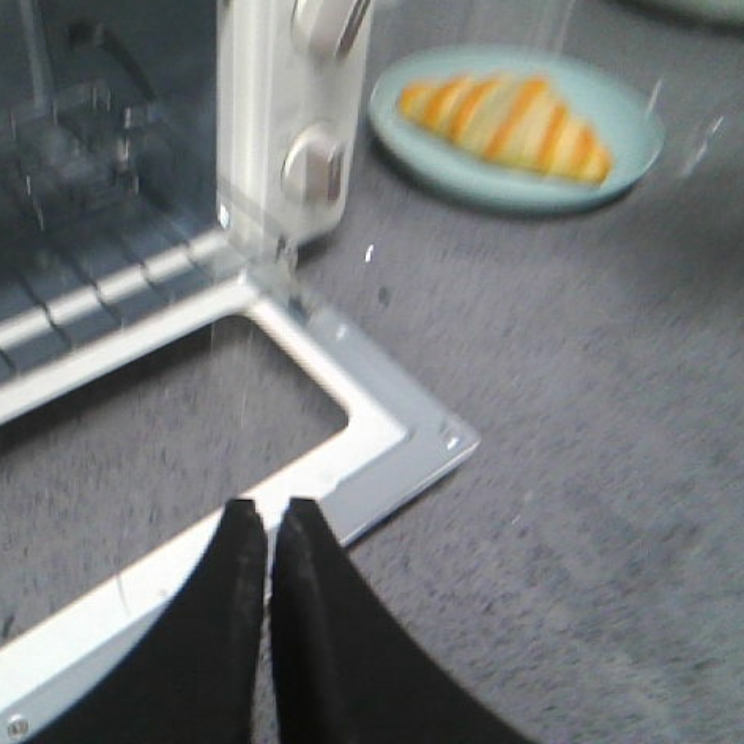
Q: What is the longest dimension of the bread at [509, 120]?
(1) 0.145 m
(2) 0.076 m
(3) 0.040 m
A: (1) 0.145 m
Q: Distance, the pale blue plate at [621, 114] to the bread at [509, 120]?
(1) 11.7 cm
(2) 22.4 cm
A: (1) 11.7 cm
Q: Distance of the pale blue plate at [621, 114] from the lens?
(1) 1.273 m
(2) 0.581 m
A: (2) 0.581 m
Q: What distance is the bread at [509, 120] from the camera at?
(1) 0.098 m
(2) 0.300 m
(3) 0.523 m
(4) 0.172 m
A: (3) 0.523 m
